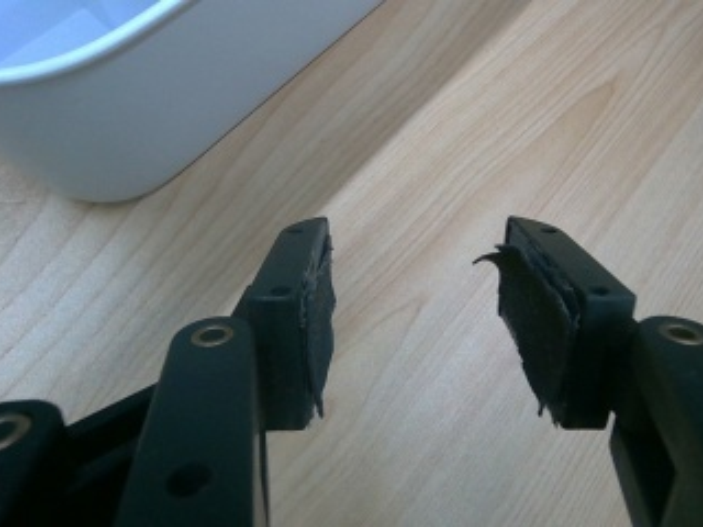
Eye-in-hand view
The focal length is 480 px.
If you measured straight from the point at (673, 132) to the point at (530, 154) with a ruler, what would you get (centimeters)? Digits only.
7.8
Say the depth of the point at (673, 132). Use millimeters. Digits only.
214
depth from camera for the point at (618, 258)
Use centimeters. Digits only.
19.3
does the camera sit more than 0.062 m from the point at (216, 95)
Yes.
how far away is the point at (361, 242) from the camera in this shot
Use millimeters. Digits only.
179
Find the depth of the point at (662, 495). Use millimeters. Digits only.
63
